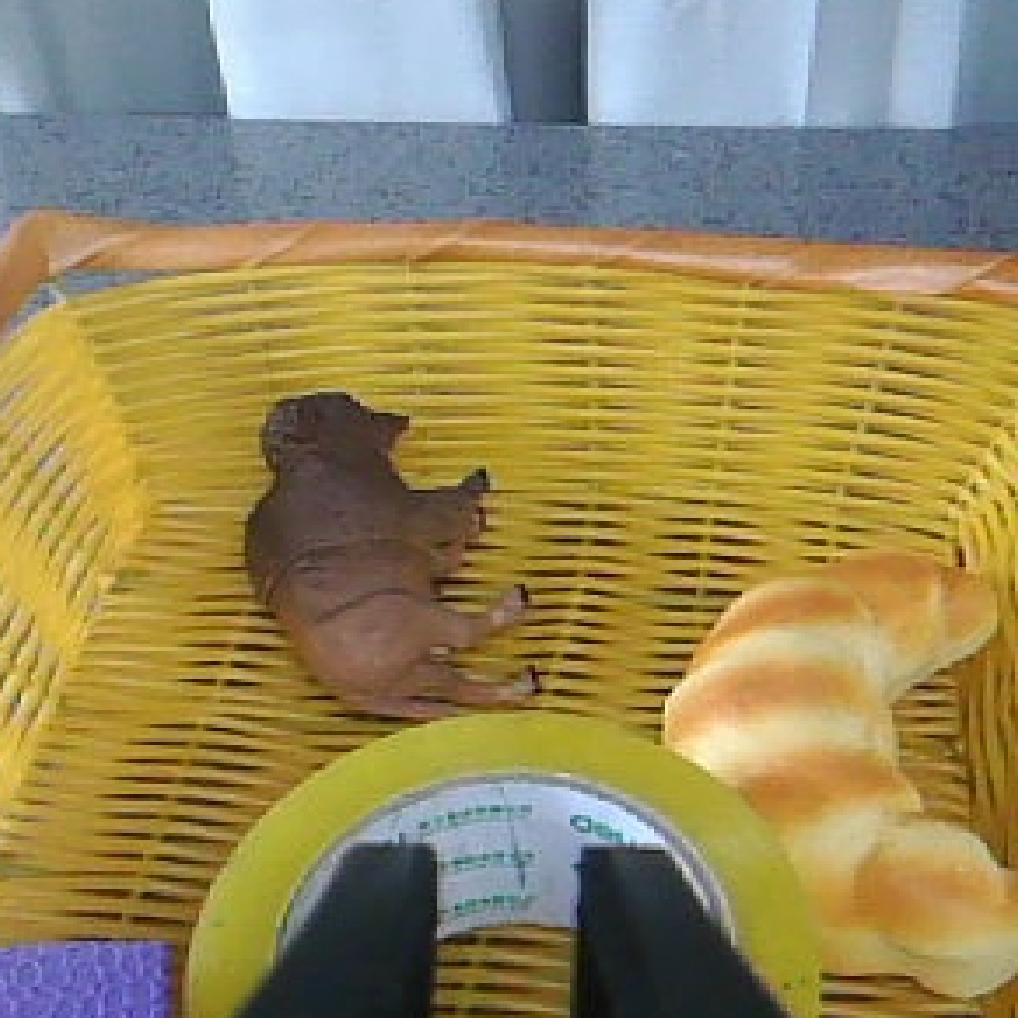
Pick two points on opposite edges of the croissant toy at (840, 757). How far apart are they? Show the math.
Physical size ≈ 9.1 cm
Opposite edges: (816, 572), (869, 974)
Apparent size = √((869 - 816)² + (974 - 572)²) = 405 px
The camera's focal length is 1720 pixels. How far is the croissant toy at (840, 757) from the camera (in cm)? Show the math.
Distance = focal length × physical size / apparent size = 1720 × 9.1 / 405 = 38.6 cm
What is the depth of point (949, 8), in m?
0.58
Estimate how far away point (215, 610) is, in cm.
43.2
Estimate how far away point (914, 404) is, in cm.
44.4
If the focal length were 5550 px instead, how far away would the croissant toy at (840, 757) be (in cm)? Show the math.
Distance = focal length × physical size / apparent size = 5550 × 9.1 / 405 = 124.7 cm
